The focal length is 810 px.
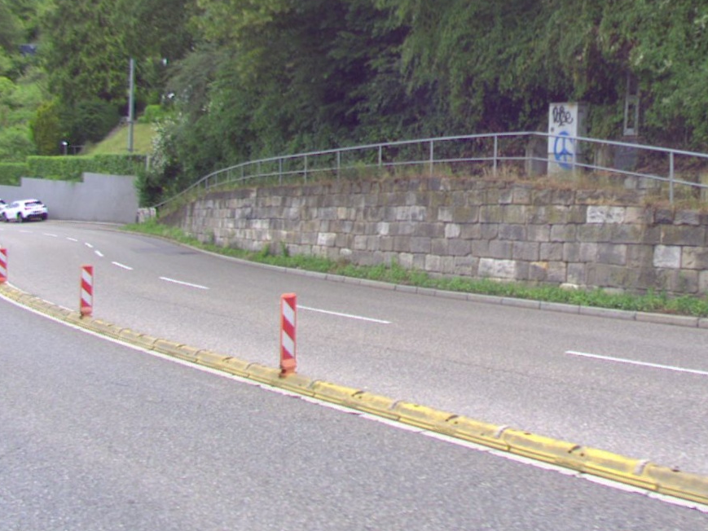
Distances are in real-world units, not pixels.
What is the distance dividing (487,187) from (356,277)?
4.26m

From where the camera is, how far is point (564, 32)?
46.4 ft

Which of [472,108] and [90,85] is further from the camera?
[90,85]

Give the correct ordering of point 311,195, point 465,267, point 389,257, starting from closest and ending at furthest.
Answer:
point 465,267 < point 389,257 < point 311,195

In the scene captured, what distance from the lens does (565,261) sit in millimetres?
13052

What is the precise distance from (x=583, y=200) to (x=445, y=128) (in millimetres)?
6011

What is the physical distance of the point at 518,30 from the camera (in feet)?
51.9

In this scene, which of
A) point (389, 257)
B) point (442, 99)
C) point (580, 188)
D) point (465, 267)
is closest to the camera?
point (580, 188)

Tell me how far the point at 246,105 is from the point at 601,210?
19.5 m

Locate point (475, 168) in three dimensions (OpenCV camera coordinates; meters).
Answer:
(2.63, -2.02, 17.38)

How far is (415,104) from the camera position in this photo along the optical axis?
19.5 meters

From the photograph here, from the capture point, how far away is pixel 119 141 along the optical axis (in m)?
72.3

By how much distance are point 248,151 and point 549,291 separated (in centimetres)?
2065

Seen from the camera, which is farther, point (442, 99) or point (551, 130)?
point (442, 99)

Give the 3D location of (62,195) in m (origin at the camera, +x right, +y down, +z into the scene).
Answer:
(-21.06, -5.11, 63.49)

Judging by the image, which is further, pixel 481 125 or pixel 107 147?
pixel 107 147

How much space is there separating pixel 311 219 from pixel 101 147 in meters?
57.2

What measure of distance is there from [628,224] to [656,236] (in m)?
0.57

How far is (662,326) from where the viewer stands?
1068 cm

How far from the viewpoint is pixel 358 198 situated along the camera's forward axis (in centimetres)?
1837

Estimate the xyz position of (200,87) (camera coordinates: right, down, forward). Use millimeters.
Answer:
(-6692, -7684, 36840)

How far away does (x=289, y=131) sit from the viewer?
89.5 feet

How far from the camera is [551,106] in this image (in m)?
15.5
